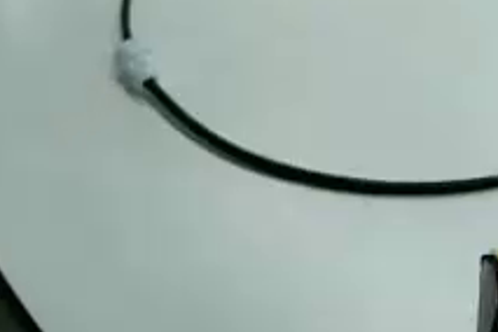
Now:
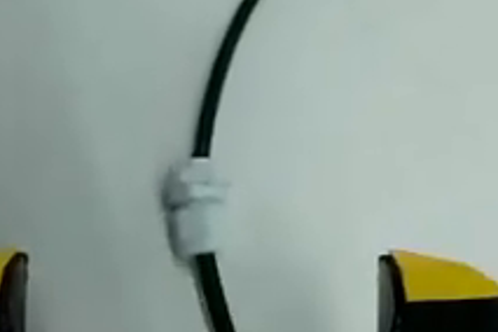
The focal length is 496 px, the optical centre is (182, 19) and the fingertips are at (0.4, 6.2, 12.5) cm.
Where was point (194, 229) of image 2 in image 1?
[138, 67]
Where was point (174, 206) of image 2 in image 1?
[122, 68]
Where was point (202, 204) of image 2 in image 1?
[139, 55]
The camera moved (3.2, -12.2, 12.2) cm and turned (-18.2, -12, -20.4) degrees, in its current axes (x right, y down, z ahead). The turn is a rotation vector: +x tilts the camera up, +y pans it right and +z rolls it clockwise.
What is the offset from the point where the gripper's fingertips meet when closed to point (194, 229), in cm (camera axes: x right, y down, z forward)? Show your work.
Match in image 1: (138, 67)
Lens distortion: significant, but it mostly cancels in the depth
Corrected for the turn = (138, 67) rotated by (18.2, 12, 20.4) degrees = (255, -90)
Parallax in y = -90 - 229 = -319 px
Pixels from centre = -90 - 19 = -109 px
Depth = (focal length * move down - pixels from centre * move ahead) / parallax = (496 * (-12.2) - (-109) * 12.2) / (-319) = (-6051.2 - (-1329.8)) / (-319) = -4721.4 / (-319) = 14.8 cm
Right of the camera ~ 0.4 cm
Down from the camera ~ 6.7 cm
Offset = (right, down, depth) - fingertips = (0.4, 6.7, 14.8) - (0.4, 6.2, 12.5) = (0.0, 0.5, 2.3) cm
Between the fingers? no
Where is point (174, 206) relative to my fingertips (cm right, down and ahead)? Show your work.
Match in image 1: (122, 68)
Lens distortion: small
Corrected for the turn = (122, 68) rotated by (18.2, 12, 20.4) degrees = (240, -94)
Parallax in y = -94 - 206 = -300 px
Pixels from centre = -94 - 19 = -113 px
Depth = (focal length * move down - pixels from centre * move ahead) / parallax = (496 * (-12.2) - (-113) * 12.2) / (-300) = (-6051.2 - (-1378.6)) / (-300) = -4672.6 / (-300) = 15.6 cm
Right of the camera ~ -0.3 cm
Down from the camera ~ 6.2 cm
Offset = (right, down, depth) - fingertips = (-0.3, 6.2, 15.6) - (0.4, 6.2, 12.5) = (-0.7, 0.0, 3.1) cm
Between the fingers? no
